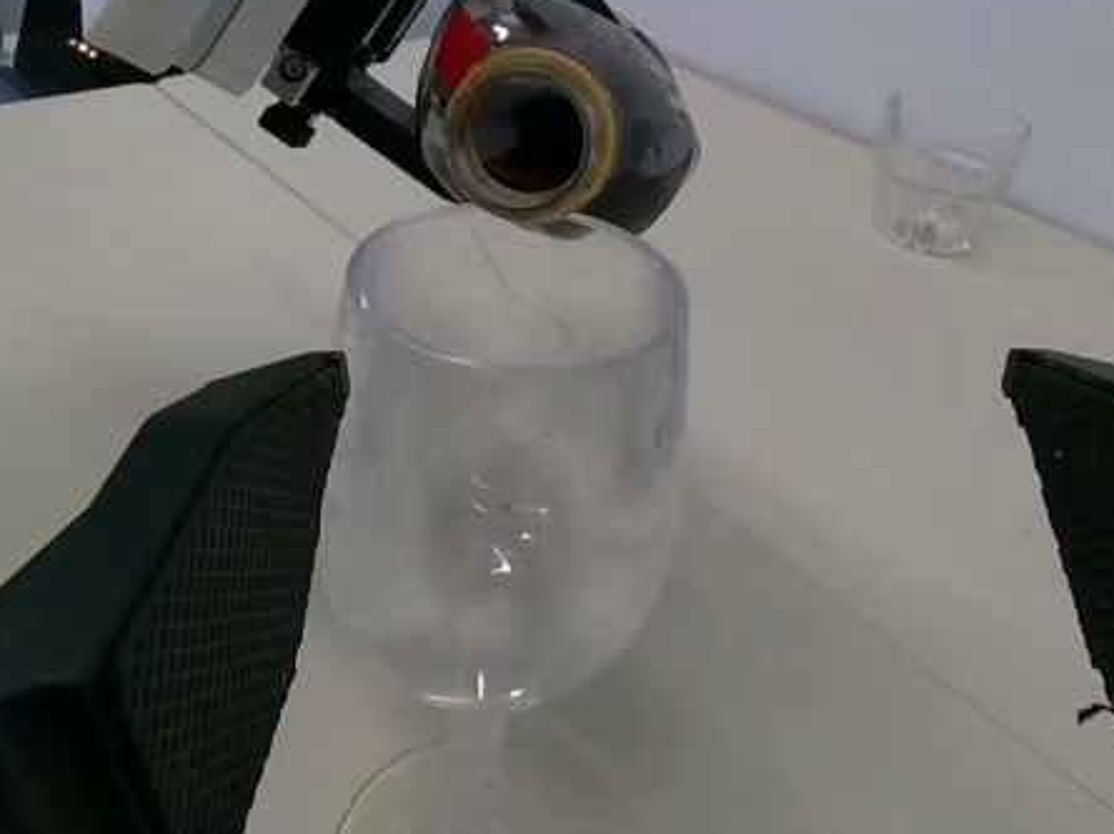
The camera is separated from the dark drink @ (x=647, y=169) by 17.7 centimetres.
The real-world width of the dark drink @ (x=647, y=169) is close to 5.3 centimetres.
